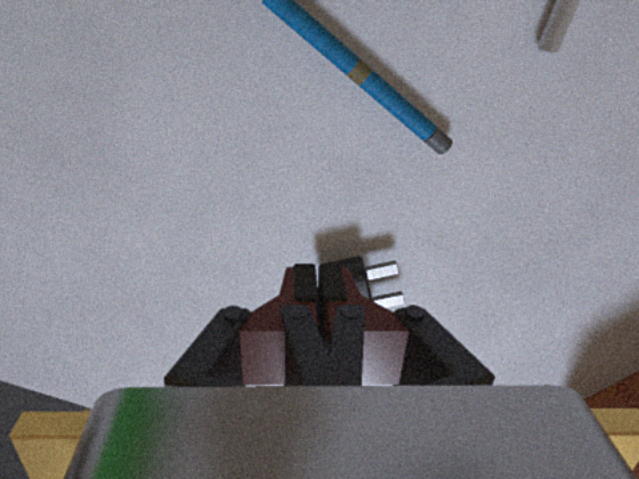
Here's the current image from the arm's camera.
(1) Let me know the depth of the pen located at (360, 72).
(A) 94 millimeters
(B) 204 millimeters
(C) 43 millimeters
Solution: (B) 204 millimeters
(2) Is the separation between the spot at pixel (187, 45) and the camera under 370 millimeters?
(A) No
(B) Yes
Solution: (B) Yes
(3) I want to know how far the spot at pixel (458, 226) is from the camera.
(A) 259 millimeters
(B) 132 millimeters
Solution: (A) 259 millimeters
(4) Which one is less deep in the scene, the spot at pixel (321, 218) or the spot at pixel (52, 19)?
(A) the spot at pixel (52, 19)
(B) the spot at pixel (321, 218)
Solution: (A) the spot at pixel (52, 19)
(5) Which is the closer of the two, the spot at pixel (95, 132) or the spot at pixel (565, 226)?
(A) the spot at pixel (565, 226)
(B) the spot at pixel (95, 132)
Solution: (B) the spot at pixel (95, 132)
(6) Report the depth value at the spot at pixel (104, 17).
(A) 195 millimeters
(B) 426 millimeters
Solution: (A) 195 millimeters
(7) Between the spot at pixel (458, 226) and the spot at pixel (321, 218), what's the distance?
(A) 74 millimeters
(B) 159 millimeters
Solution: (A) 74 millimeters
